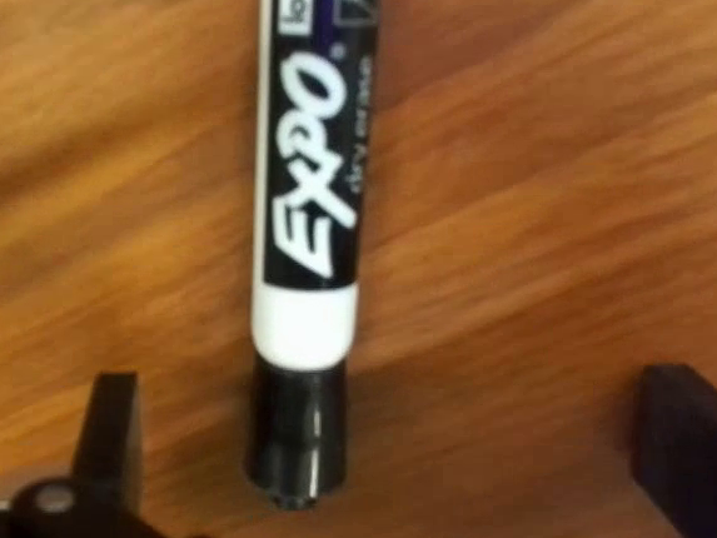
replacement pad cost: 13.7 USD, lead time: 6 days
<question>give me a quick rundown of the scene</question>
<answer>An Expo dry erase marker with a black end lies on a brown surface with wood grain. Dark gripper parts show at the lower left and lower right edges. The image is somewhat blurry.</answer>
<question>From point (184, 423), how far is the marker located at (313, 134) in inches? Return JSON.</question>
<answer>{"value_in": 2.6}</answer>
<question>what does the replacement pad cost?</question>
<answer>The replacement pad costs 13.7 USD.</answer>
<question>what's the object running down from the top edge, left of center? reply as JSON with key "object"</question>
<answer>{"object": "Expo dry erase marker"}</answer>
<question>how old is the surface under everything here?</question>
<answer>Can't tell its age from a photo.</answer>
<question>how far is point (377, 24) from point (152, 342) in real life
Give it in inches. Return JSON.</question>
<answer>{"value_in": 2.8}</answer>
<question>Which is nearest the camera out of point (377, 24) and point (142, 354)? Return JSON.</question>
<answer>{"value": "point (377, 24)"}</answer>
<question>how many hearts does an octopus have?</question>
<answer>An octopus has three hearts.</answer>
